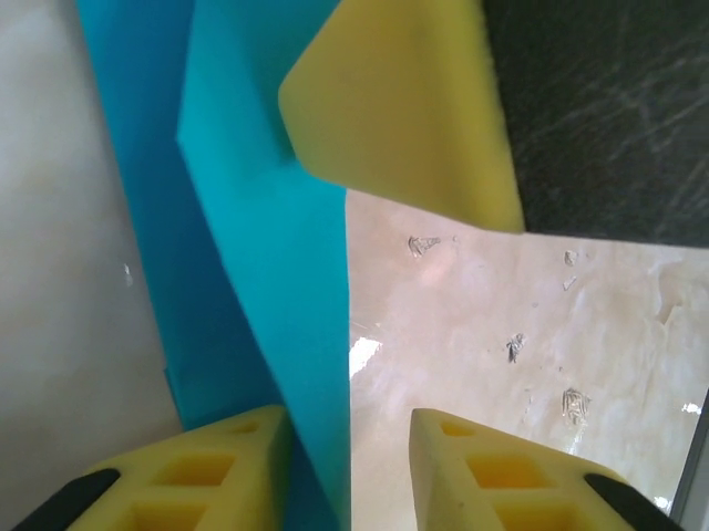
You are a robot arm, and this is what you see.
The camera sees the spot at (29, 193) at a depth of 7.3cm.
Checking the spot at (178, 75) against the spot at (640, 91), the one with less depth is the spot at (640, 91).
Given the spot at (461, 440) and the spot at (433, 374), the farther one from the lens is the spot at (433, 374).
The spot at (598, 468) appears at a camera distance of 6.6cm.
